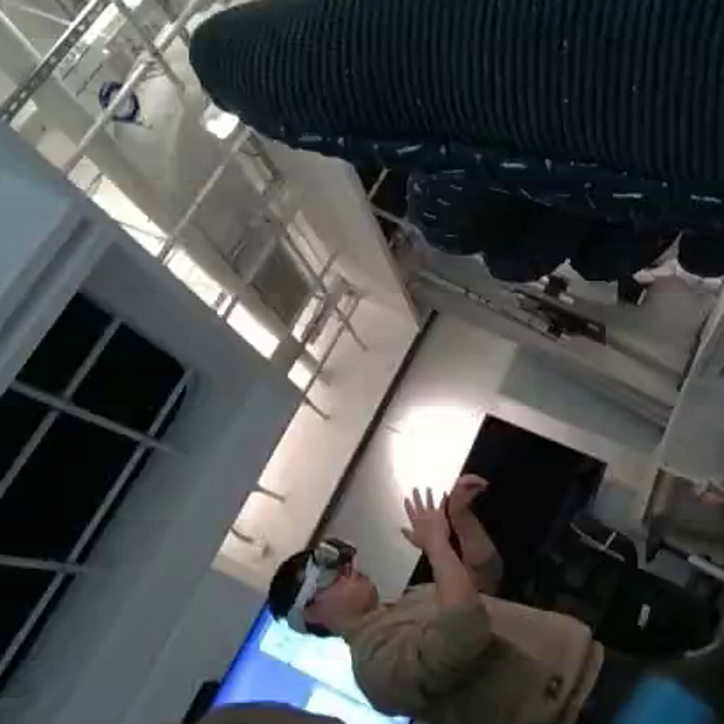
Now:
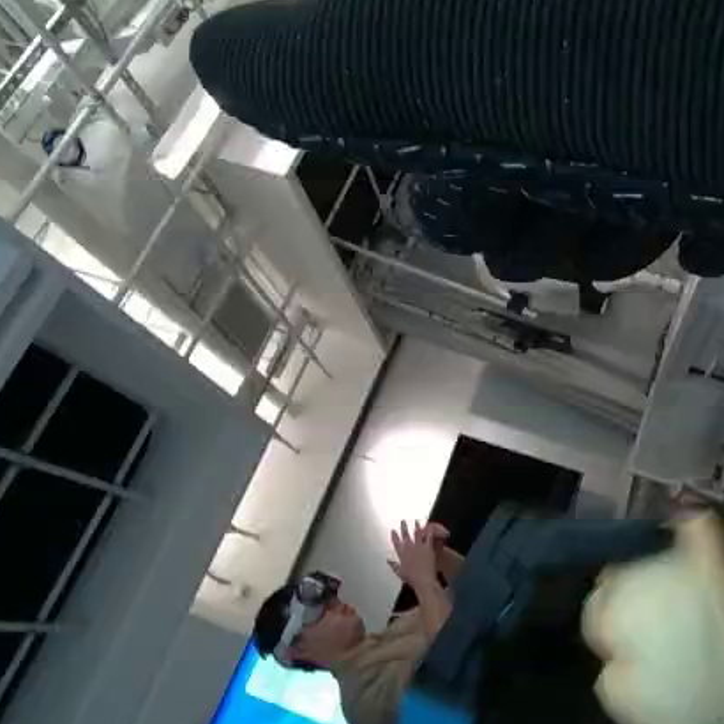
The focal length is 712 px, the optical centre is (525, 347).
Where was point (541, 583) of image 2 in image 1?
moved
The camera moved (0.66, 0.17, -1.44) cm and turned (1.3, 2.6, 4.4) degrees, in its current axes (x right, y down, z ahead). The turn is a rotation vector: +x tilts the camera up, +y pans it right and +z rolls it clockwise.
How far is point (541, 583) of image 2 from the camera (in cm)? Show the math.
Match in image 1: it moved, so can't triangulate
Estimated depth ≈ 17.7 cm
